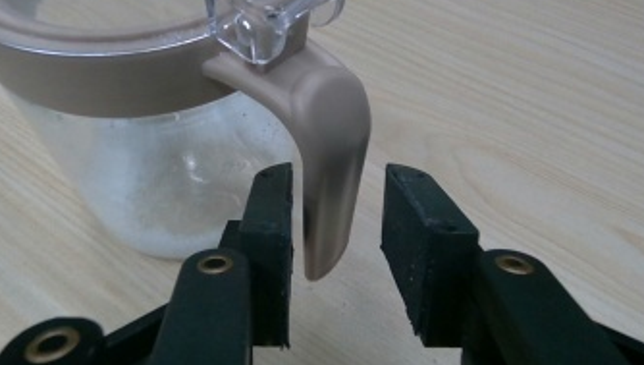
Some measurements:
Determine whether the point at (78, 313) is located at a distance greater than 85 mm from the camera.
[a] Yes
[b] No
[a]
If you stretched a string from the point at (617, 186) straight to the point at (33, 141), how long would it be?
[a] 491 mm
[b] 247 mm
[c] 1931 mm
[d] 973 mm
[b]
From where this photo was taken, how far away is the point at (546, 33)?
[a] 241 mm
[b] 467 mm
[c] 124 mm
[a]
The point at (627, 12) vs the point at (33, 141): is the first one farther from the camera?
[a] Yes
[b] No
[a]
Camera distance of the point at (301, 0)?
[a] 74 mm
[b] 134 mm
[a]
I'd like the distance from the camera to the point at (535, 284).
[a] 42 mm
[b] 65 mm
[b]
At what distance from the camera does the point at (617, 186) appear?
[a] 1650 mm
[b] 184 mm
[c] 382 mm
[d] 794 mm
[b]
